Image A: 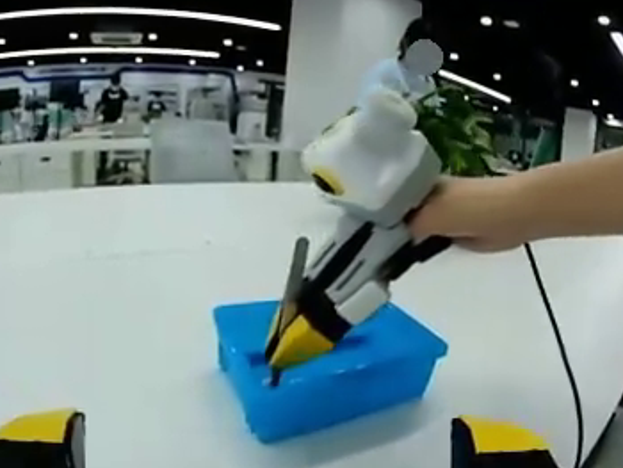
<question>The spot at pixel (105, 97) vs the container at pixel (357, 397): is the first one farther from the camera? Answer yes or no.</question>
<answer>yes</answer>
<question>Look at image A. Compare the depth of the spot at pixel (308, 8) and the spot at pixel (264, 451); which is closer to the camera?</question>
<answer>the spot at pixel (264, 451)</answer>
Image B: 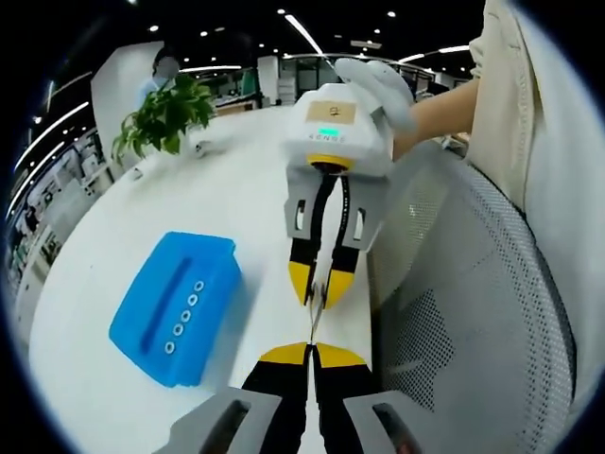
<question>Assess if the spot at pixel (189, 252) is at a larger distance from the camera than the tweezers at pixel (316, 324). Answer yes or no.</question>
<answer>yes</answer>
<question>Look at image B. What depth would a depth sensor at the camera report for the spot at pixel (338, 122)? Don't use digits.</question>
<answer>three inches</answer>
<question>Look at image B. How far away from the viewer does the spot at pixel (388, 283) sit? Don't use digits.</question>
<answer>ten inches</answer>
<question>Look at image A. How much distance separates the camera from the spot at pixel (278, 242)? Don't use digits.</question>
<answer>twenty-six inches</answer>
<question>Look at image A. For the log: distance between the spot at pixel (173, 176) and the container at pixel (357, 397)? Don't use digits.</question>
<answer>sixty-seven inches</answer>
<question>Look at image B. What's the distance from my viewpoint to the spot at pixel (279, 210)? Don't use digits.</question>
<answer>thirteen inches</answer>
